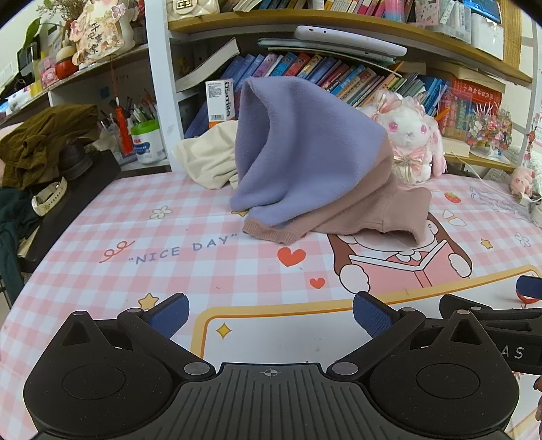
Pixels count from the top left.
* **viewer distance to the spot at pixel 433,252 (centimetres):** 30
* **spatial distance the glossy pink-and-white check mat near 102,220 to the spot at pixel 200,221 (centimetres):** 21
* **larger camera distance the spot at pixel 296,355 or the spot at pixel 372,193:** spot at pixel 372,193
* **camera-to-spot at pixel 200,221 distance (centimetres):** 37
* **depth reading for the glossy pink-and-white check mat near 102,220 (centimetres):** 39
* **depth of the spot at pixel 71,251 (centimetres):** 32
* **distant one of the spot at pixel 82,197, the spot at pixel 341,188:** spot at pixel 82,197
